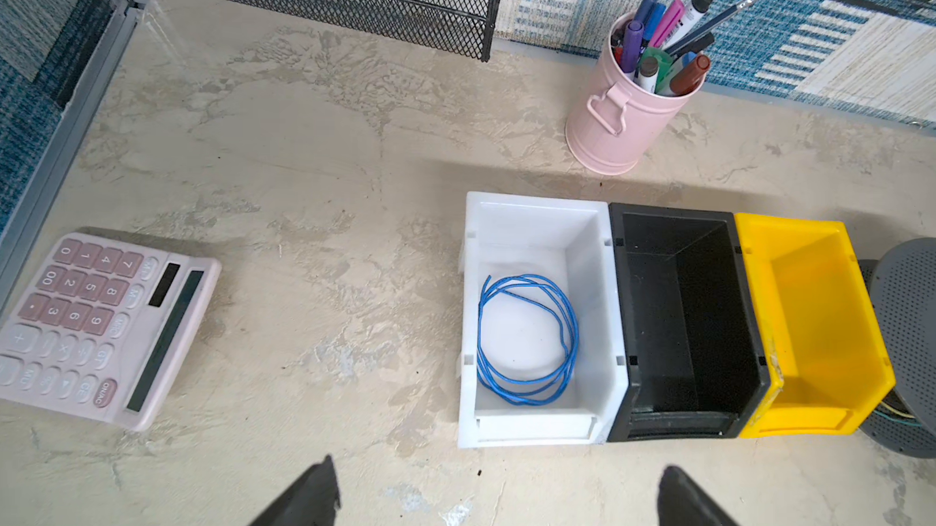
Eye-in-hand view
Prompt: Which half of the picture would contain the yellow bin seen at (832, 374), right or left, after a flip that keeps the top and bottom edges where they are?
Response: left

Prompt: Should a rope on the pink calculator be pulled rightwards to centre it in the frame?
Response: yes

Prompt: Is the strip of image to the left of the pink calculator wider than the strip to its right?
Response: no

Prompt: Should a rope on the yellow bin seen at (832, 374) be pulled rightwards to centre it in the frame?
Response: no

